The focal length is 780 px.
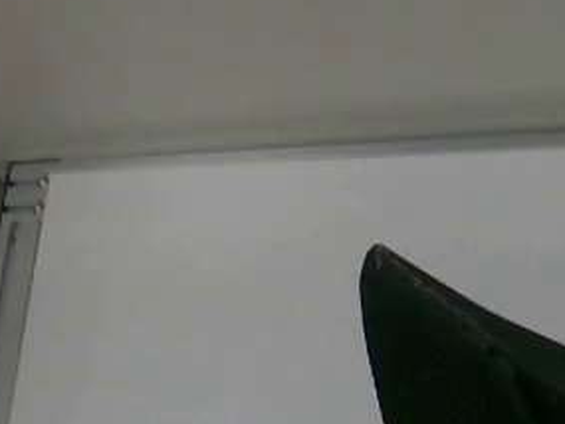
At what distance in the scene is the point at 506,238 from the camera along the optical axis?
67.2 cm

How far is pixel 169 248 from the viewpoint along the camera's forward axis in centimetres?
67.7

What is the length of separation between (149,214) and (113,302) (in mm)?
89

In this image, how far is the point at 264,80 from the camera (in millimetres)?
677

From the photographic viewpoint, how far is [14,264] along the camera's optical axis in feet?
2.242

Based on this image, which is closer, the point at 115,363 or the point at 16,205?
the point at 115,363

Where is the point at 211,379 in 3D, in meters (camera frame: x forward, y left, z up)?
(0.614, 0.057, -0.130)

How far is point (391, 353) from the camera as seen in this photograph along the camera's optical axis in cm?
13.1

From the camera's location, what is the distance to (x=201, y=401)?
0.606 meters

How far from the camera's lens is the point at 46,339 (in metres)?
0.635

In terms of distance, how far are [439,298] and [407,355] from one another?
13 mm

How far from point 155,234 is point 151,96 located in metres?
0.124

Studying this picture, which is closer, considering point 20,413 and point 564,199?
point 20,413

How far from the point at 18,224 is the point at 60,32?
0.197m

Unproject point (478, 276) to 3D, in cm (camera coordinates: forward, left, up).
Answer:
(65.5, -15.3, -5.0)

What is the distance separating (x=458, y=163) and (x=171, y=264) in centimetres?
26.7

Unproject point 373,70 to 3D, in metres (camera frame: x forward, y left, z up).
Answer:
(0.675, -0.075, 0.121)

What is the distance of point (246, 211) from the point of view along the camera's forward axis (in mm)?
695

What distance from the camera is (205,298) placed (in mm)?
652

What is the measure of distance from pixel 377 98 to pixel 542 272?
0.647ft
